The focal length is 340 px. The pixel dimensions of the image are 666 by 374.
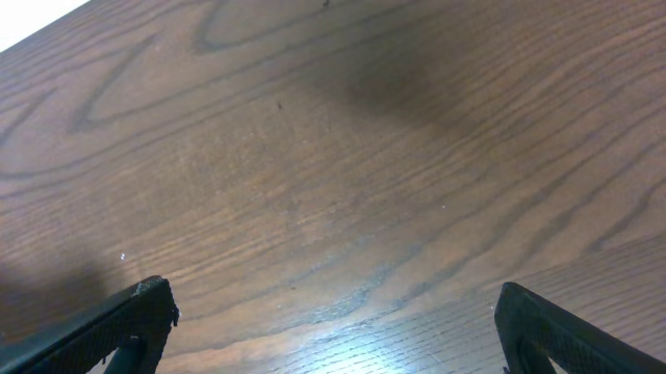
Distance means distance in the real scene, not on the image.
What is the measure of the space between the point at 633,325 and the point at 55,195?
1.479 feet

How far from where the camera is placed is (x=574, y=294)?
0.700 ft

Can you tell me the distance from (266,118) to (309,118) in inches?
1.36

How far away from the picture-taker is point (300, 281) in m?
0.25

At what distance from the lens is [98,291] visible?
28.5cm

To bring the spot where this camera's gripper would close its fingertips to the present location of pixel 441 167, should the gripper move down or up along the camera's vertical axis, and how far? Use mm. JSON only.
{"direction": "up", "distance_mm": 47}

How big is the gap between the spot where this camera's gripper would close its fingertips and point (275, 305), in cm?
17.3

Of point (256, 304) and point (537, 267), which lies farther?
point (256, 304)

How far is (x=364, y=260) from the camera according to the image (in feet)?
0.79

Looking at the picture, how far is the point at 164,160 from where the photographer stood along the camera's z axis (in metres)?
0.28

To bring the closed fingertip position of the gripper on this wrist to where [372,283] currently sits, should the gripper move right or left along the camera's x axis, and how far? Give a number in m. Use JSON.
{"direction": "right", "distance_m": 0.030}

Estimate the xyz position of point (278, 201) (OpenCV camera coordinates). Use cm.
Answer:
(-3.9, 1.2, 25.8)

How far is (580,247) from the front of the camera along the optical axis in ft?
0.70

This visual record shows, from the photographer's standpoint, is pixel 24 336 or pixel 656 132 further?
pixel 24 336

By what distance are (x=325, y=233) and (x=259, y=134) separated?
0.304 ft

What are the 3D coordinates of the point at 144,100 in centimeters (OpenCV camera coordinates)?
(-16.0, -7.4, 28.9)

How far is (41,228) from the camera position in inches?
11.89

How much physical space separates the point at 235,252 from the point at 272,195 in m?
0.05

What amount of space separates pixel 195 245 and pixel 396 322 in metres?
0.17

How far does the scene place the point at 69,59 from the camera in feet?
1.01

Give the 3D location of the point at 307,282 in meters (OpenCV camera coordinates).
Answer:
(-0.017, 0.071, 0.249)

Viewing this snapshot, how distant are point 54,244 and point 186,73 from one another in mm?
194

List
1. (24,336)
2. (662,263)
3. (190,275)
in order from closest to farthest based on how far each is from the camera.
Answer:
1. (662,263)
2. (190,275)
3. (24,336)

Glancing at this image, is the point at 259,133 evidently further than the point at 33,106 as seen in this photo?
No

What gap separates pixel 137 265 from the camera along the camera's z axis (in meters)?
0.28

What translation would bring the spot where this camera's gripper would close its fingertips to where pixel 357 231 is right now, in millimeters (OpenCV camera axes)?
(20, -2, 149)

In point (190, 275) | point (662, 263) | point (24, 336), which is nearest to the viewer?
point (662, 263)
